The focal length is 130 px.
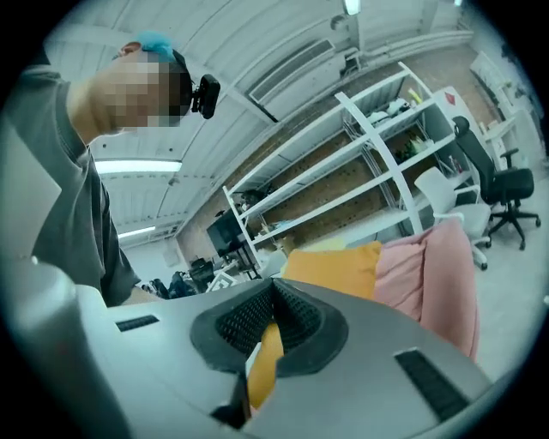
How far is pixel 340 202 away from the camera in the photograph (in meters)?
1.26

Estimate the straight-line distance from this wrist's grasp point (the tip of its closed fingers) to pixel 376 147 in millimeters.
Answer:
1592

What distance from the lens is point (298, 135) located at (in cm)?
131.6

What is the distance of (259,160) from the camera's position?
7.785 ft

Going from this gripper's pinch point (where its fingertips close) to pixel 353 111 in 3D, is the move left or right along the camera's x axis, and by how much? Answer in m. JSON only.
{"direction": "right", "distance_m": 0.824}

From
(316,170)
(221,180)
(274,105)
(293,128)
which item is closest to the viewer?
(316,170)

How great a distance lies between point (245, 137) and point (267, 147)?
53.9 centimetres

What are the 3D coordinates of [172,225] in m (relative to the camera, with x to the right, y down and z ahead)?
(-3.986, 0.341, 4.340)

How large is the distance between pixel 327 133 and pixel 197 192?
3.52 m

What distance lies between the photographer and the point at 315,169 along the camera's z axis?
4.287 feet

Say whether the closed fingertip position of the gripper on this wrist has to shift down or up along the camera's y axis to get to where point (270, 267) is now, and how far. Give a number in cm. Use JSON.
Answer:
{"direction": "down", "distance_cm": 61.8}

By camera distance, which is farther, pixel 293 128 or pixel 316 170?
pixel 293 128

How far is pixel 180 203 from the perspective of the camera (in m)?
3.44

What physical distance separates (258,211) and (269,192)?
1.703 feet

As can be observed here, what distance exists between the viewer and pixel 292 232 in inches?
89.62

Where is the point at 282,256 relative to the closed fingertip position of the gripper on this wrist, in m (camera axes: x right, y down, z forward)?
(0.108, 0.438, 1.462)

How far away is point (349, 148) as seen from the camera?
3.620 ft

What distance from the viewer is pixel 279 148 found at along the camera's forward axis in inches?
57.10

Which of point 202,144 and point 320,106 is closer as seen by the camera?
point 320,106

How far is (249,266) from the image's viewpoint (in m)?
2.48

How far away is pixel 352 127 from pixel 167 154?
9.606 ft

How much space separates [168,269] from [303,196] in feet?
19.46

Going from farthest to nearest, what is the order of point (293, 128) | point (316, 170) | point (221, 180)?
point (221, 180)
point (293, 128)
point (316, 170)

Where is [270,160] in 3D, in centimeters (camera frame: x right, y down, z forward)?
(-4.9, -71.9, 157.4)

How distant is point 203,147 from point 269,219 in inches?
72.17

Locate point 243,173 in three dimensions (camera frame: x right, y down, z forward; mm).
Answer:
(-657, -919, 2616)
